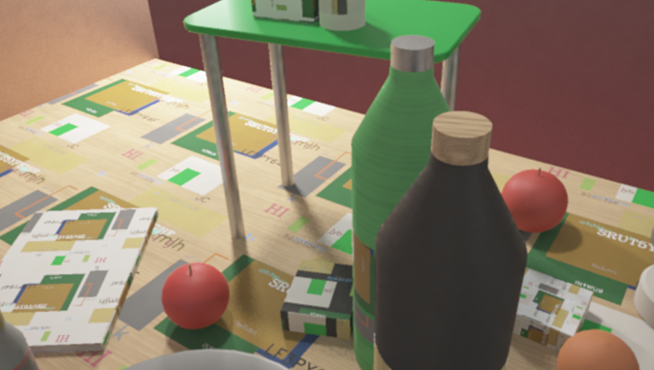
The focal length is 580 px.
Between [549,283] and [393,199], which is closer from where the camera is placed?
[393,199]

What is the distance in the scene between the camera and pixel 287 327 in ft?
1.96

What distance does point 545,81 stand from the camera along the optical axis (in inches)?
108.60

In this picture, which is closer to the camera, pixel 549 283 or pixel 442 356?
pixel 442 356

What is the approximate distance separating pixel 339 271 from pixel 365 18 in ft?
0.87

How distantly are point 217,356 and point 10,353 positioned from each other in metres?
0.17

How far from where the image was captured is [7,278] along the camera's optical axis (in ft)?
2.19

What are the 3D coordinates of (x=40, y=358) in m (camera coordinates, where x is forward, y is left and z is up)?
(0.582, 0.281, -0.171)

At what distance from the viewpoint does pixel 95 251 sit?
703 mm

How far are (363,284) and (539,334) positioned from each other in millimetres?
201

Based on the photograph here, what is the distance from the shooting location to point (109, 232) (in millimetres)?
733

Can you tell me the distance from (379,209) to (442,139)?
0.15 meters

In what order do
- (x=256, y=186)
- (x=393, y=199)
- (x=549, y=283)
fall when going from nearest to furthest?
(x=393, y=199)
(x=549, y=283)
(x=256, y=186)

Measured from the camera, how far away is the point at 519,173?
70.8 centimetres

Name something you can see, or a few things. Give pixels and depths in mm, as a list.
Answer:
- book (66,278): 664 mm
- box (550,309): 572 mm
- bottle (447,285): 305 mm

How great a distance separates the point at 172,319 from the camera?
58.2cm

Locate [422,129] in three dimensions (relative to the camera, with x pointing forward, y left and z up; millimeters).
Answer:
(407, -67, 39)

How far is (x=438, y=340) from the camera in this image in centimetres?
32.4
